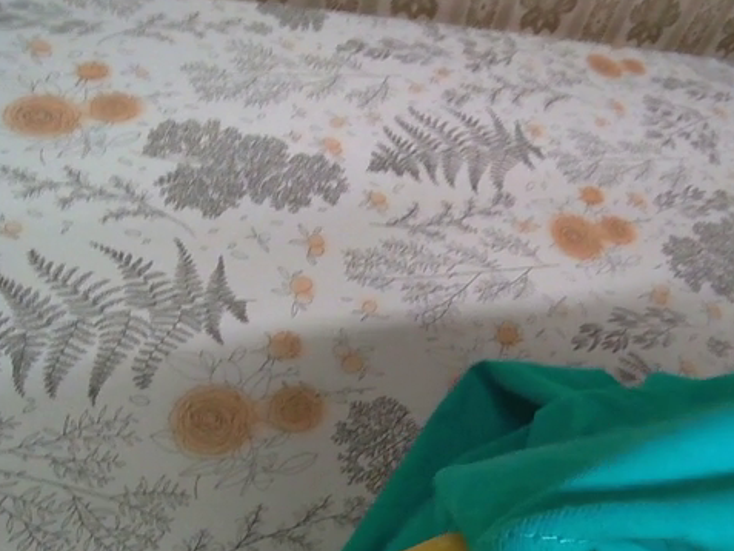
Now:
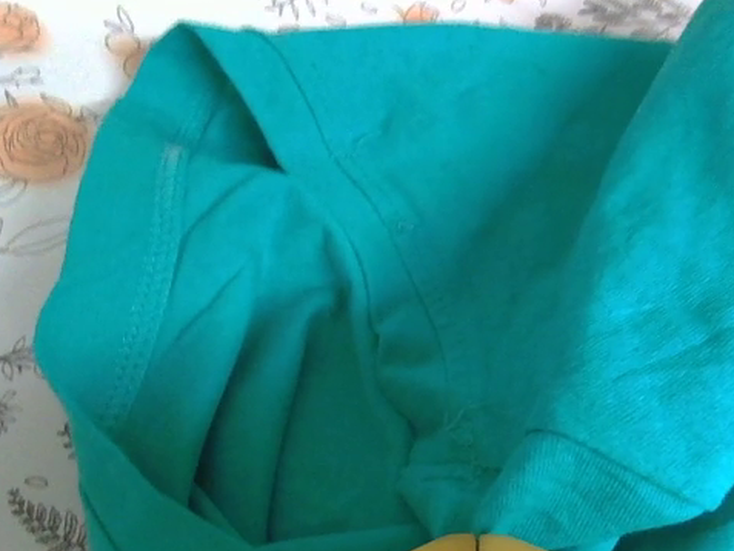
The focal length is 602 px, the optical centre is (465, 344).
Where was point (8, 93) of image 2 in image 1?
[284, 381]
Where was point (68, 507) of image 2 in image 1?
out of view
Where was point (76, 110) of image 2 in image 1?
[316, 390]
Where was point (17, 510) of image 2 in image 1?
out of view
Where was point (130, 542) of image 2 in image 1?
out of view
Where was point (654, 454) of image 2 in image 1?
out of view
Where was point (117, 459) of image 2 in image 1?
out of view
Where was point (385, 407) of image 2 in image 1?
out of view
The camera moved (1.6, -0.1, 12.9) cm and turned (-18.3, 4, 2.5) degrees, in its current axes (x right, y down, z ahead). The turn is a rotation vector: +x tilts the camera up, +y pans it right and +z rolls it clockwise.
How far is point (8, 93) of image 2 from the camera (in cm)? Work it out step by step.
In image 1: (284, 381)
Lens distortion: small
Without the rotation = (284, 381) rotated by (18.3, -4, -2.5) degrees = (228, 193)
Shift in x = 228 - 8 = 220 px
Pixels from centre = 228 - 465 = -237 px
Depth = (focal length * move right - pixels from centre * move ahead) / shift = (602 * 1.6 - (-237) * 12.9) / 220 = (963.2 - (-3057.3)) / 220 = 4020.5 / 220 = 18.3 cm
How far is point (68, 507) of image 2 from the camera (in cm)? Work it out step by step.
In image 1: out of view, so can't triangulate
Depth ~ 15.6 cm
